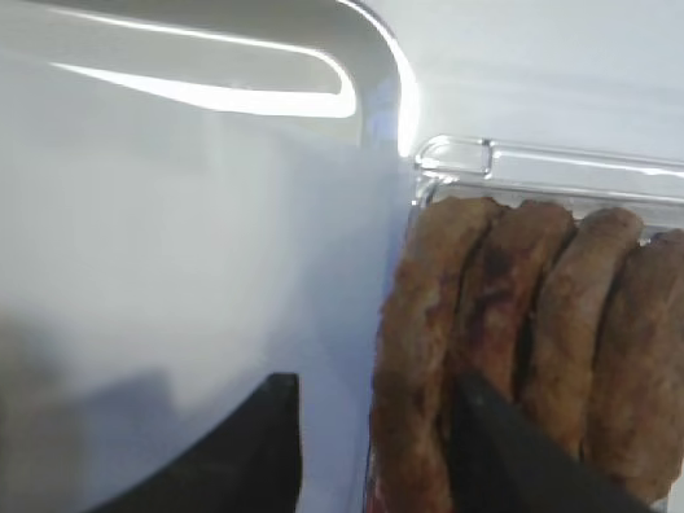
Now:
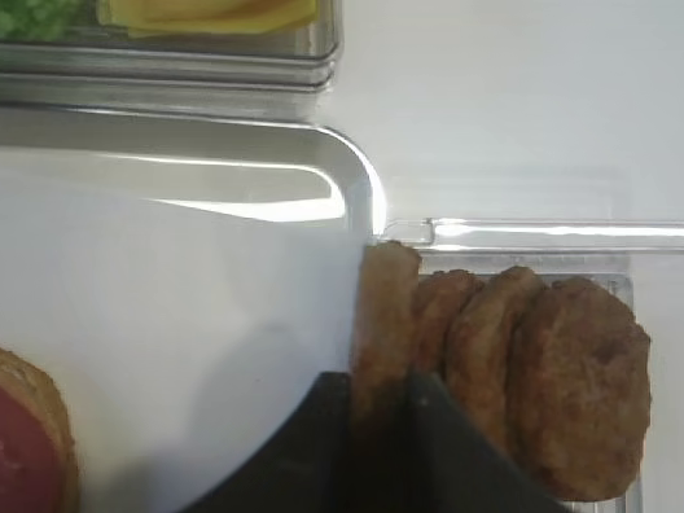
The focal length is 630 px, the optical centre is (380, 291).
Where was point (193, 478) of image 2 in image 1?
[143, 444]
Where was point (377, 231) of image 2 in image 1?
[402, 148]
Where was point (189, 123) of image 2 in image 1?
out of view
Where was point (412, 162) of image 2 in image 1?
[451, 57]
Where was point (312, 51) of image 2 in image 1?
out of view
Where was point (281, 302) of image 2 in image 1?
[268, 230]
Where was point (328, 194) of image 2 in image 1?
[337, 89]
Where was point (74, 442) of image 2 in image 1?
out of view
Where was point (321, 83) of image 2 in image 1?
out of view
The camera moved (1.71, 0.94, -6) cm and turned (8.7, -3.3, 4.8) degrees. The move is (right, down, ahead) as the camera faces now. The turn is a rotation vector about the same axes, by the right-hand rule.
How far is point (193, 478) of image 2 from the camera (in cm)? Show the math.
In image 1: (143, 444)
Lens distortion: small
With the camera's turn undone = (143, 444) rotated by (-8.7, 3.3, -4.8) degrees = (190, 565)
Disparity in y = 565 - 478 = 87 px
Pixels from centre = 565 - 291 = 274 px
Depth = (focal length * move down - pixels from centre * move ahead) / disparity = (630 * 0.94 - 274 * (-6)) / 87 = (592.2 - (-1644)) / 87 = 2236.2 / 87 = 25.7 cm
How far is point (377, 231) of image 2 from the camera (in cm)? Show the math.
In image 1: (402, 148)
Lens distortion: small
With the camera's turn undone = (402, 148) rotated by (-8.7, 3.3, -4.8) degrees = (430, 243)
Disparity in x = 430 - 377 = 53 px
Pixels from centre = 430 - 380 = 50 px
Depth = (focal length * move right - pixels from centre * move ahead) / disparity = (630 * 1.71 - 50 * (-6)) / 53 = (1077.3 - (-300)) / 53 = 1377.3 / 53 = 26.0 cm
